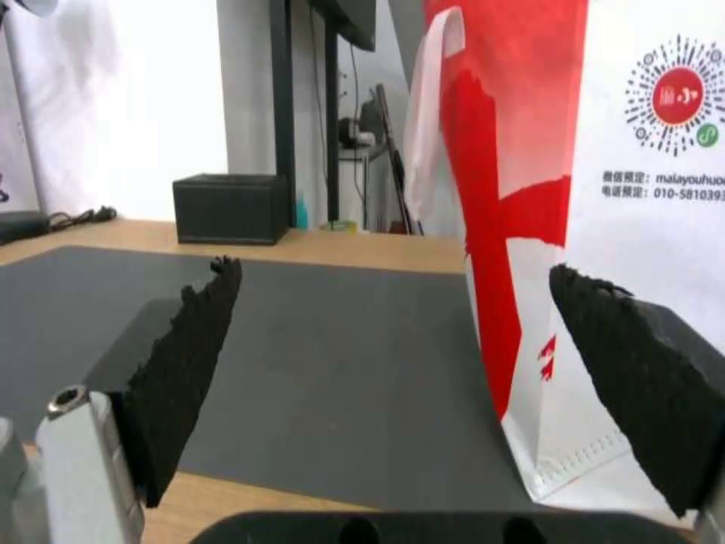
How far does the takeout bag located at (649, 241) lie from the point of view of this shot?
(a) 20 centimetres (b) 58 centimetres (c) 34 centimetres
(a)
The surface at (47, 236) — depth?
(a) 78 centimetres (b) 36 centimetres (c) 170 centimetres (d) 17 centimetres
(a)
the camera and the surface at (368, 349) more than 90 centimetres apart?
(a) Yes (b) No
(b)
